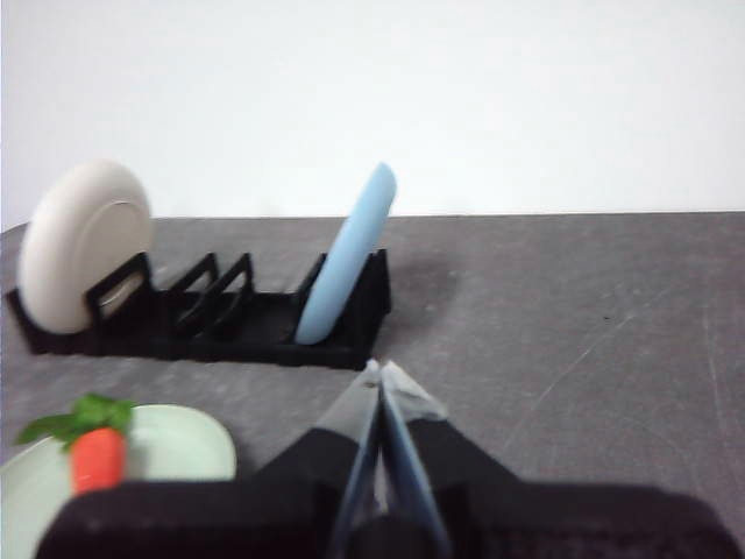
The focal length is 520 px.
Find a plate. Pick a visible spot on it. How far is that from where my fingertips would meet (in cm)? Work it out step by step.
Where the fingertips would meet: at (381, 379), depth ~ 13.4 cm
Plate: at (91, 224), depth ~ 52.6 cm
Ahead = object depth - fingertip depth = 52.6 - 13.4 = 39.2 cm
Right of the fingertips ~ -28.9 cm
Down from the fingertips ~ -7.9 cm
Straight-line distance = sqrt(ahead**2 + right**2 + down**2) = sqrt(39.2**2 + (-28.9)**2 + (-7.9)**2) = 49.3 cm
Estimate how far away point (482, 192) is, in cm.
81.8
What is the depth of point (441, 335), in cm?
55.3
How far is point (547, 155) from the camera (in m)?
0.77
